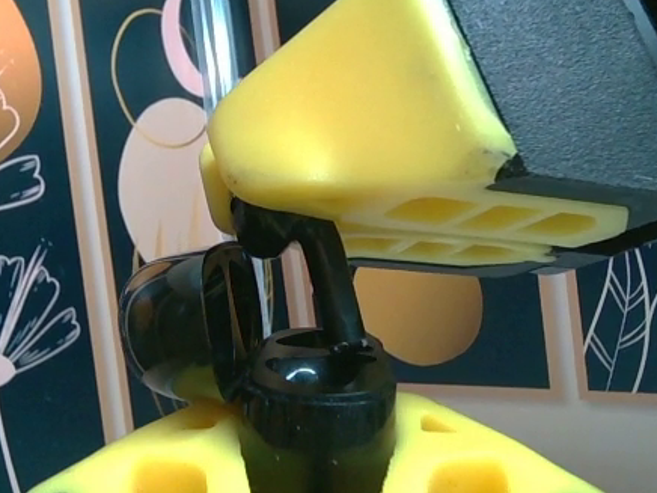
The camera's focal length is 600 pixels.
Which is at less depth: pixel [601, 397] or the black bottle at [315, 404]?
A) the black bottle at [315, 404]
B) pixel [601, 397]
Answer:
A
Which is at less depth: pixel [442, 382] or pixel [326, 162]?
A) pixel [442, 382]
B) pixel [326, 162]
Answer:
B
Which is at less depth: the black earbud at [309, 252] or pixel [446, 282]?
A) pixel [446, 282]
B) the black earbud at [309, 252]
Answer:
B
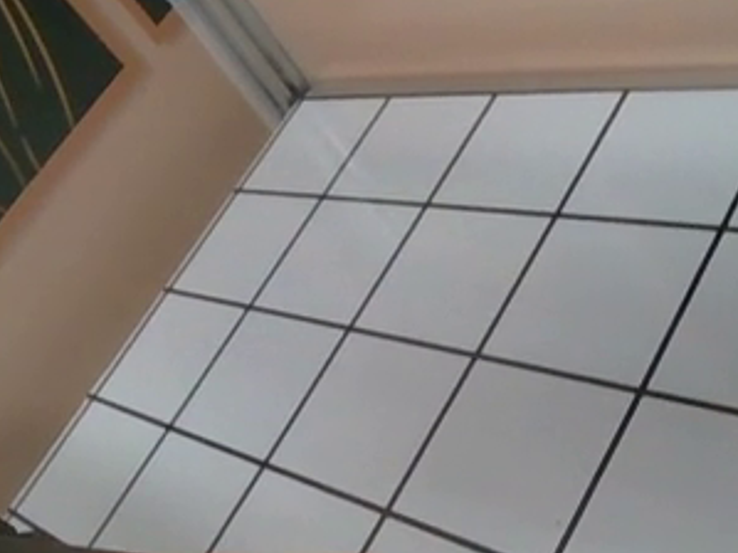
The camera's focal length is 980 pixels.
Which is at less depth: pixel [652, 216] or pixel [373, 159]?
A) pixel [373, 159]
B) pixel [652, 216]
Answer:
B
Which is at less depth: pixel [418, 191] or pixel [420, 364]?
A) pixel [420, 364]
B) pixel [418, 191]
Answer:
A
Which is at less depth: pixel [707, 53] or pixel [235, 265]?
A) pixel [235, 265]
B) pixel [707, 53]
Answer:
B
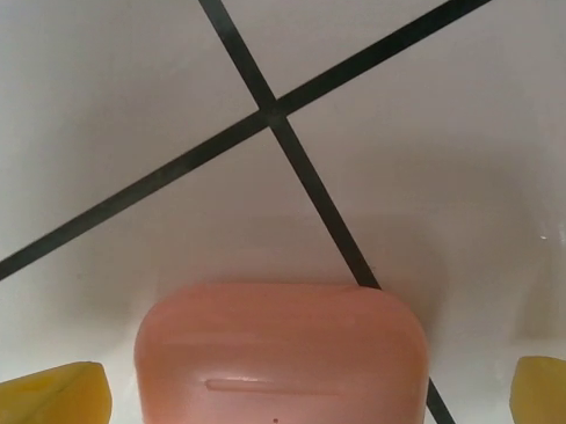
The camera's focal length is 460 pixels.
Which is at less depth: pixel [41, 355] or pixel [450, 90]?
A) pixel [41, 355]
B) pixel [450, 90]
Answer:
B
Which is at less depth: pixel [543, 406] or pixel [255, 260]?
A) pixel [255, 260]
B) pixel [543, 406]
Answer:
B
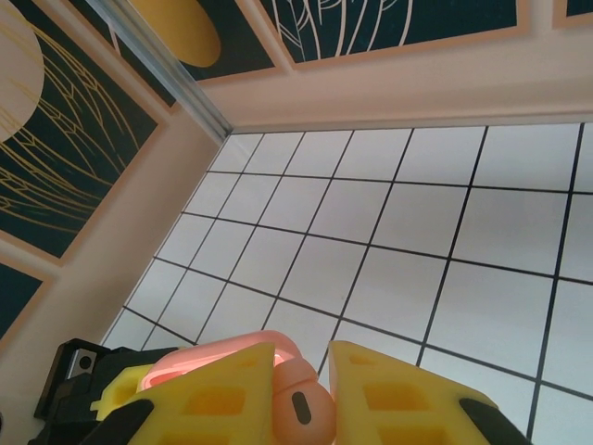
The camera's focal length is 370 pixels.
Which is at less depth: pixel [364, 365] or pixel [34, 305]?
A) pixel [364, 365]
B) pixel [34, 305]
Answer:
A
Which is at less depth: the pink earbud at [298, 408] or pixel [509, 162]?
A) the pink earbud at [298, 408]
B) pixel [509, 162]
Answer:
A
